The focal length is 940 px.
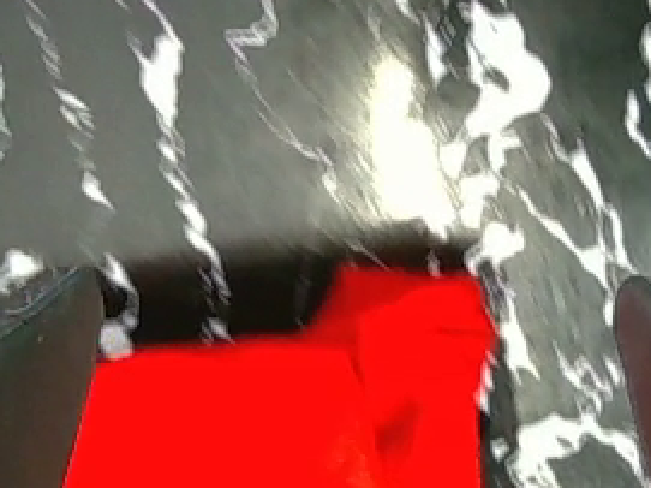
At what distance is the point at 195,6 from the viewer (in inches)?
13.23

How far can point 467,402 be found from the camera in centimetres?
30.6

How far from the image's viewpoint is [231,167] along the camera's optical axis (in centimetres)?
35.0

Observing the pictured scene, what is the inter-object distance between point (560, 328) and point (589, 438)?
0.146 ft

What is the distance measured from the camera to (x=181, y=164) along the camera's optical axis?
0.355 m

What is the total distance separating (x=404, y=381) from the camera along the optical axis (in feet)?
0.983

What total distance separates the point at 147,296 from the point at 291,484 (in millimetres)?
122

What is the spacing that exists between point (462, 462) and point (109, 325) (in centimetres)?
15.5

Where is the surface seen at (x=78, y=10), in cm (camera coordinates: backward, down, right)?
(-34.7, -8.7, -9.2)

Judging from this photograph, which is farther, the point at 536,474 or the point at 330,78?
the point at 536,474

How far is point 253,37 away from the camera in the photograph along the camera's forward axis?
0.335 metres

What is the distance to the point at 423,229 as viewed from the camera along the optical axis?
34.0cm

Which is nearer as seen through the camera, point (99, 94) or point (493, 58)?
point (493, 58)

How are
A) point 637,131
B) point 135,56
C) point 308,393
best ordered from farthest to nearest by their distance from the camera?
point 135,56
point 637,131
point 308,393

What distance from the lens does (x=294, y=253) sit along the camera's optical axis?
0.354m

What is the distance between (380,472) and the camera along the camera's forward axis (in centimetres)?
28.3

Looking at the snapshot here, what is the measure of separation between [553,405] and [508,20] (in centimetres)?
14.2

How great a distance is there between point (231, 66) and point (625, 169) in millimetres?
145

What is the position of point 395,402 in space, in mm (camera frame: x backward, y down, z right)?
(-298, 49, 22)

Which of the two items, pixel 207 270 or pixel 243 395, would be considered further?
pixel 207 270

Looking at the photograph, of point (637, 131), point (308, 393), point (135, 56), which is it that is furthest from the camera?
point (135, 56)

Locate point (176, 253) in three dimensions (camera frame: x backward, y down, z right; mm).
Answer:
(-365, 3, -57)

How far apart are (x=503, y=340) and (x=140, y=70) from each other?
0.548 ft
